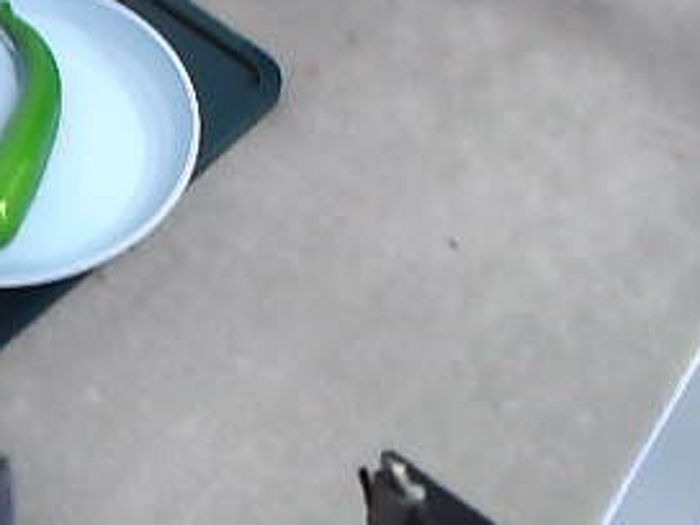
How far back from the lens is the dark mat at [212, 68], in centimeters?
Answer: approx. 64.2 cm
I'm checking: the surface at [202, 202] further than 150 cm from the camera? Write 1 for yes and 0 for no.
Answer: 0
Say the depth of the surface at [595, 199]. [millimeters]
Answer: approx. 645 mm
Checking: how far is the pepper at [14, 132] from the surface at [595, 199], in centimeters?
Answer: approx. 30.8 cm
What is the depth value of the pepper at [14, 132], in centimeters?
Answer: approx. 57.2 cm
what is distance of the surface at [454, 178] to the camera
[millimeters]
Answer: approx. 635 mm
